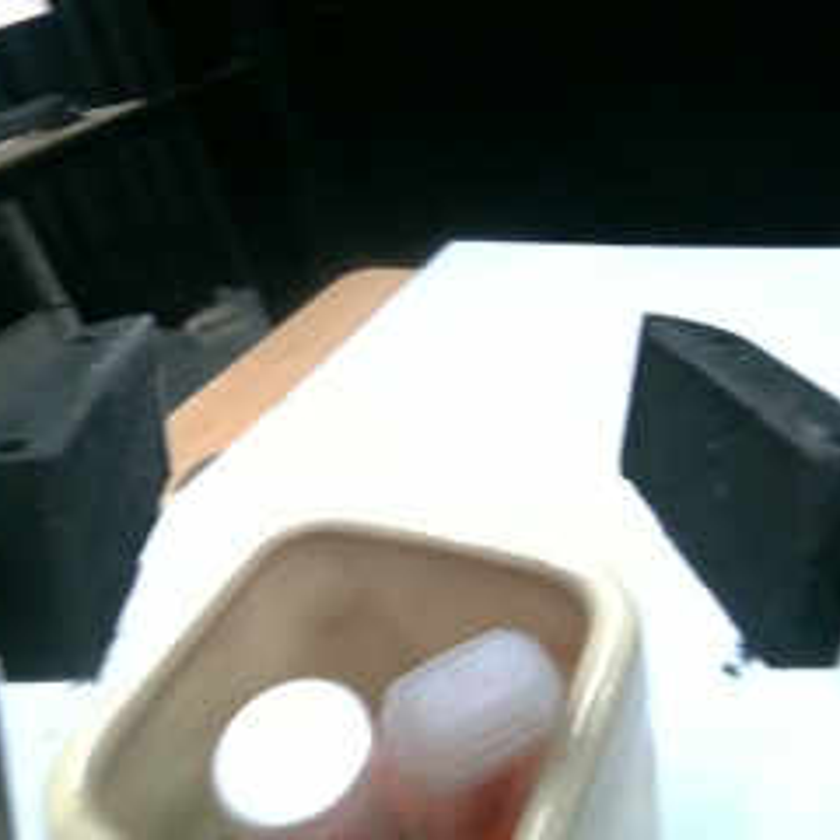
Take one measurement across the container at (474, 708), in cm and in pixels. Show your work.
Real size: about 2.3 cm
Edge pixels: (383, 735), (551, 735)
Size in pixels = 551 - 383 = 168 px
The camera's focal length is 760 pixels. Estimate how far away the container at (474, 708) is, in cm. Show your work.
Distance from the camera = focal length * real size / size in pixels = 760 * 2.3 / 168 = 10.4 cm
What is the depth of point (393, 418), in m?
0.385
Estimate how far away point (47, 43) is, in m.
1.793
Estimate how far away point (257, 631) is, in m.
0.160
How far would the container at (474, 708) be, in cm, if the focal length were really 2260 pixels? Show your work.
Distance from the camera = focal length * real size / size in pixels = 2260 * 2.3 / 168 = 30.9 cm
